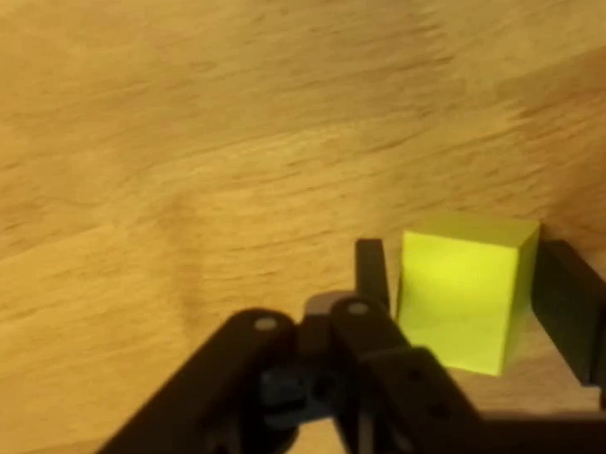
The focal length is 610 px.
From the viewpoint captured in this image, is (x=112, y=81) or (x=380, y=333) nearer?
(x=380, y=333)

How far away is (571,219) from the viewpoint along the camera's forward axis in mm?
160

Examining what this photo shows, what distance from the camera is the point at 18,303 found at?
0.242 metres

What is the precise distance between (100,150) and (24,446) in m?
0.134

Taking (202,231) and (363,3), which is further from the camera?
(202,231)

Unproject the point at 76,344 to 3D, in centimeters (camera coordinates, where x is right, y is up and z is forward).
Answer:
(-8.4, -4.4, 23.6)

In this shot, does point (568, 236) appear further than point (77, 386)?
No

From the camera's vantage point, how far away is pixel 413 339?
0.152 metres

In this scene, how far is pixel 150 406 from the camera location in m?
0.099

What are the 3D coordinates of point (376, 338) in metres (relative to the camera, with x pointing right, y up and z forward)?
(0.014, -0.021, 0.114)

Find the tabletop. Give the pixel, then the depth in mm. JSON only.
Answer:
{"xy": [104, 72], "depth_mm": 201}

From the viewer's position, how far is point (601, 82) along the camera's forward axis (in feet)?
0.489

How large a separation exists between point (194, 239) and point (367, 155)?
0.067 meters

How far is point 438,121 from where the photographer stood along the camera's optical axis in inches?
6.56

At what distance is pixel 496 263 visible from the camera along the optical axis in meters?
0.140

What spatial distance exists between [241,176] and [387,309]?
3.26 inches

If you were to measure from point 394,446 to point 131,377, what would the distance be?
0.538ft

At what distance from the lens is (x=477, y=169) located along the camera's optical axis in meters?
0.166
